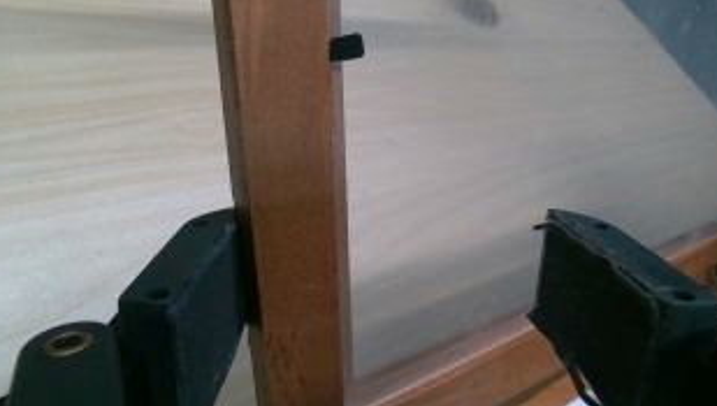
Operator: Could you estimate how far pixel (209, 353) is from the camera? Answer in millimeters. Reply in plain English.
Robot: I'd estimate 77 mm.
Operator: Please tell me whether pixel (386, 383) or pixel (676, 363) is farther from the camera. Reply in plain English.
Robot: Farther: pixel (386, 383)
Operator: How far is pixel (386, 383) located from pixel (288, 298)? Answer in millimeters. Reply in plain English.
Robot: Close to 52 mm.
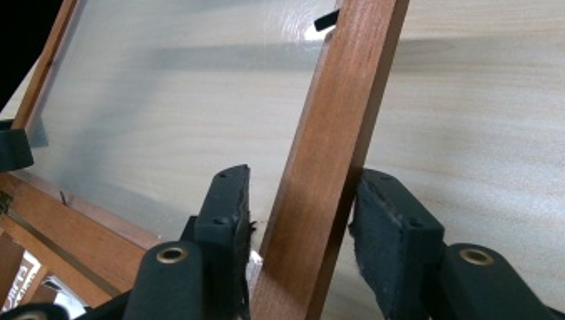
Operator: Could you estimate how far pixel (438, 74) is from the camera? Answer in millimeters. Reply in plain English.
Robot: I'd estimate 168 mm.
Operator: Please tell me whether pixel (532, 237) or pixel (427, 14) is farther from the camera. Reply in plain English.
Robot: Farther: pixel (427, 14)
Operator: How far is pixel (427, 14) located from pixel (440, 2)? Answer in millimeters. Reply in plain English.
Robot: Close to 9 mm.
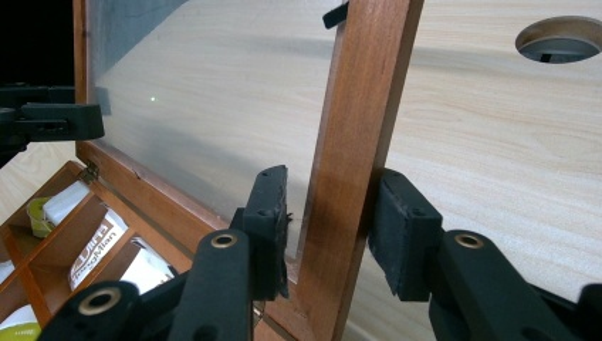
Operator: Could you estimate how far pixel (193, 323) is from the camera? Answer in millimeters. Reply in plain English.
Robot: I'd estimate 47 mm.
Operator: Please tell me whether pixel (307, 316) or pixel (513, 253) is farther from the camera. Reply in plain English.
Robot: Farther: pixel (513, 253)
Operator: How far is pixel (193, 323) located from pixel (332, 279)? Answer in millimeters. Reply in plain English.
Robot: Close to 50 mm.
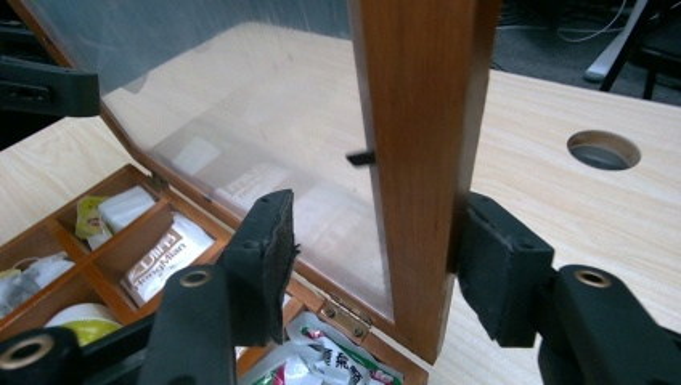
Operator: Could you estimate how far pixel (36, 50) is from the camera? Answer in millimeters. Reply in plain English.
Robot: I'd estimate 214 mm.
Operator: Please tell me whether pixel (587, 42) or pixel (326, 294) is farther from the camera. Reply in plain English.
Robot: Farther: pixel (587, 42)
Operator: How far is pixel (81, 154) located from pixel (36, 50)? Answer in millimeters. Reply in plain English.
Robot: Close to 201 mm.
